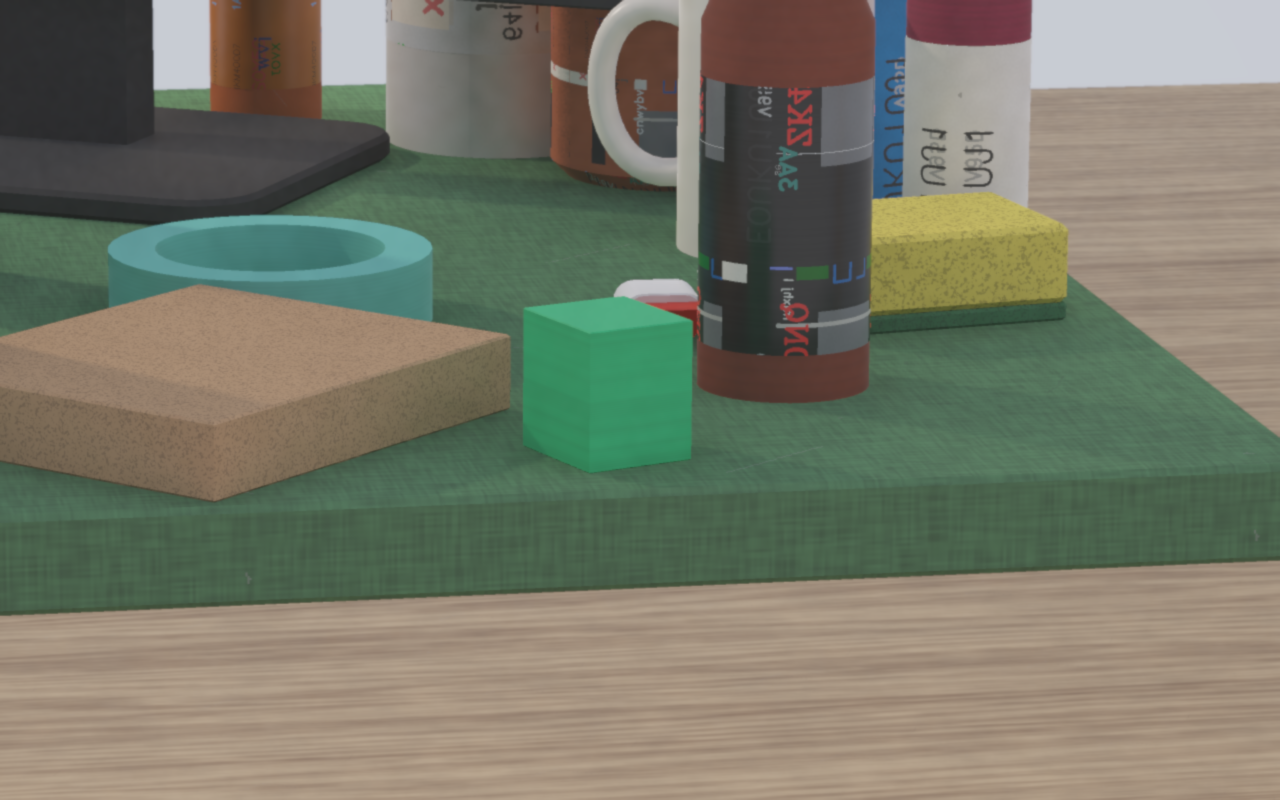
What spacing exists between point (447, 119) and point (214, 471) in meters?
0.536

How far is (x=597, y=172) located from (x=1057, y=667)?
2.219m

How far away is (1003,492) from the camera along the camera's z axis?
1.612 meters

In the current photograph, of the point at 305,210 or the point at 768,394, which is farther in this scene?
the point at 305,210

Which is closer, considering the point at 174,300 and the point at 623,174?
the point at 174,300

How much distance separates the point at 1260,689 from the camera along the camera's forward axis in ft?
13.608

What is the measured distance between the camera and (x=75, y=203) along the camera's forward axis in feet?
6.445

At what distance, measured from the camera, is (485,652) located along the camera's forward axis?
4.228m

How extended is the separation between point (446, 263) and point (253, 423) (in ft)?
1.066

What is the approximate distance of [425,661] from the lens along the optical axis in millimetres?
4202

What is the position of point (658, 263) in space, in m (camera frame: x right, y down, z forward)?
(0.006, -0.047, 1.901)

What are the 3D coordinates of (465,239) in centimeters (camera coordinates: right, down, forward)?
(-6.2, -5.7, 193.8)

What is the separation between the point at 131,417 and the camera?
1583 millimetres

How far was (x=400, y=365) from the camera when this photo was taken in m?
1.638

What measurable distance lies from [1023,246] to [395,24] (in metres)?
0.379

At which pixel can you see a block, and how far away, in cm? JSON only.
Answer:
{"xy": [607, 384], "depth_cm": 160.6}

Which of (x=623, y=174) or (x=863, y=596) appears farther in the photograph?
(x=863, y=596)

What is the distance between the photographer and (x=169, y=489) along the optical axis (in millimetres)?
1580
